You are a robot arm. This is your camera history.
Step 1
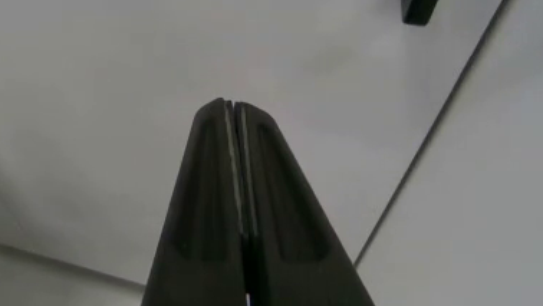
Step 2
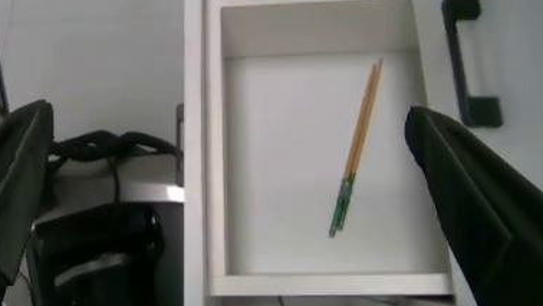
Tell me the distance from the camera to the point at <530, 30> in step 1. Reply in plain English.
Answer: I'd estimate 247 millimeters.
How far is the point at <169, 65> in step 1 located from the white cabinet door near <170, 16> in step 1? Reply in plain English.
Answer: Just about 41 millimeters.
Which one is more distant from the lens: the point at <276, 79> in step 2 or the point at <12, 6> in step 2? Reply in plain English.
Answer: Farther: the point at <12, 6> in step 2
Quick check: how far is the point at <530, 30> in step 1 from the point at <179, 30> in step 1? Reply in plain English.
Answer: It comes to 184 millimeters.
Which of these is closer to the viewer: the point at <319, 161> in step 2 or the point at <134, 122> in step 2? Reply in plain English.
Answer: the point at <319, 161> in step 2
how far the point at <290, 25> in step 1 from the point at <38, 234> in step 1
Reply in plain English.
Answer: About 515 millimeters.
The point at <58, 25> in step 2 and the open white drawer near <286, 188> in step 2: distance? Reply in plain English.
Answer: The distance is about 830 millimeters.
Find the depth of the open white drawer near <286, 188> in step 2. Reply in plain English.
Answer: About 615 millimeters.
